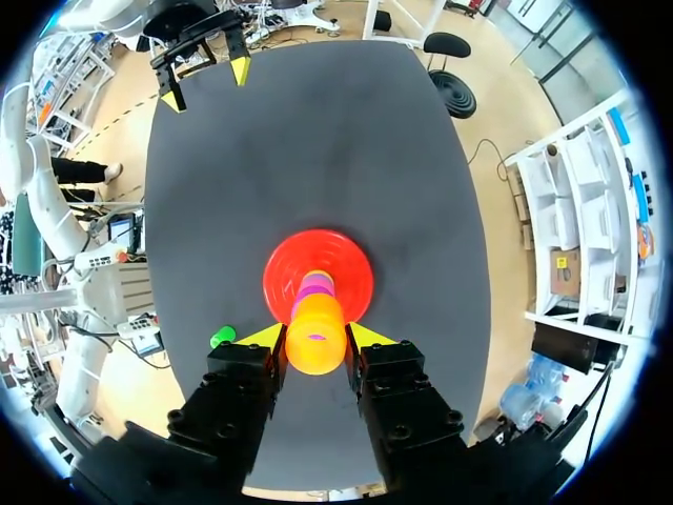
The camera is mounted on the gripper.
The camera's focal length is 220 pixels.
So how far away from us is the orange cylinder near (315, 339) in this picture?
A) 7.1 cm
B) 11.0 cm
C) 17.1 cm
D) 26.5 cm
B) 11.0 cm
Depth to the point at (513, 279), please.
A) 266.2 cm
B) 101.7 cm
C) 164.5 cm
B) 101.7 cm
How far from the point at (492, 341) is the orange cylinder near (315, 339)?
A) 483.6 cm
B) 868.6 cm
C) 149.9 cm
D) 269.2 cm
C) 149.9 cm
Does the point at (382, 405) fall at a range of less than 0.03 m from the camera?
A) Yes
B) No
B) No
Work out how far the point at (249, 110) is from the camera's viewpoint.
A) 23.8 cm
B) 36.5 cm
B) 36.5 cm
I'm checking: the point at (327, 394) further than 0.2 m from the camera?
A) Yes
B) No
A) Yes
